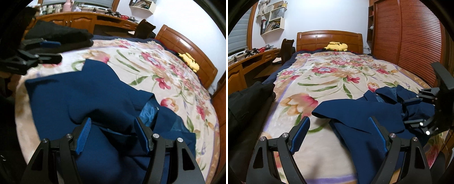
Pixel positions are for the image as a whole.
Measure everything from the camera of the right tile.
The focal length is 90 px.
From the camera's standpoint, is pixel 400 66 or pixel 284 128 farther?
pixel 400 66

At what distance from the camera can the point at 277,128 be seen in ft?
0.60

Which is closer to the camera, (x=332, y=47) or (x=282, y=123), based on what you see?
(x=282, y=123)

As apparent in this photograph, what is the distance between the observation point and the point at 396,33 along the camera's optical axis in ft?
2.66

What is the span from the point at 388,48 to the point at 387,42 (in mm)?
99

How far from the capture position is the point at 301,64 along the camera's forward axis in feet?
2.62

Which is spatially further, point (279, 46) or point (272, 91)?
point (279, 46)

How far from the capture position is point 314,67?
64.8cm

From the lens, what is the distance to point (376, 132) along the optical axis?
8.4 centimetres

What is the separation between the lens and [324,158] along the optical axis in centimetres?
14.0

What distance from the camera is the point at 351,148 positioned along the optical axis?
137 mm

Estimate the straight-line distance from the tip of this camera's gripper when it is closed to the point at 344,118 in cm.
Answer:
6.0

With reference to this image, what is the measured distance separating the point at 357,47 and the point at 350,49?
0.561 feet

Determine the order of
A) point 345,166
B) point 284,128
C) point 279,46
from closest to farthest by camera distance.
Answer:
point 345,166
point 284,128
point 279,46

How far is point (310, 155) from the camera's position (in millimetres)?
142

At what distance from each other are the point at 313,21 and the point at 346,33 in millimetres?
727

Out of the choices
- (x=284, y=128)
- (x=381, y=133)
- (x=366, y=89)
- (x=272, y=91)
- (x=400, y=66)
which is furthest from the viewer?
(x=400, y=66)

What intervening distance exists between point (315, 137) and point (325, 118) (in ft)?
0.22

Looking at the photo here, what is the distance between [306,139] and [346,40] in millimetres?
1808

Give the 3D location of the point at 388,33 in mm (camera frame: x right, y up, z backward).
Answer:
(768, 962, -960)

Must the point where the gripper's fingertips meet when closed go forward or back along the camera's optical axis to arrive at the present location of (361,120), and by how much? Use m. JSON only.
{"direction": "forward", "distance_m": 0.052}

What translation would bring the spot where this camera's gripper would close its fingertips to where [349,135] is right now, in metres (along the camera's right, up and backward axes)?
(0.021, -0.044, -0.030)

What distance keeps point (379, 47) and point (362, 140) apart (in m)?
1.59

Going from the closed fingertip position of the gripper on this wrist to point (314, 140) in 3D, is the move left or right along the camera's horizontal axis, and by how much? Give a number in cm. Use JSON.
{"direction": "left", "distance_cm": 5.5}

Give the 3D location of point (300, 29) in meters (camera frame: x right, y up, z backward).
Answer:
(-0.775, 1.312, -1.253)

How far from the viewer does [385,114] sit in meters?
0.19

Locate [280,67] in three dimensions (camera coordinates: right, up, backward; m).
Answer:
(-0.596, 0.282, -0.720)
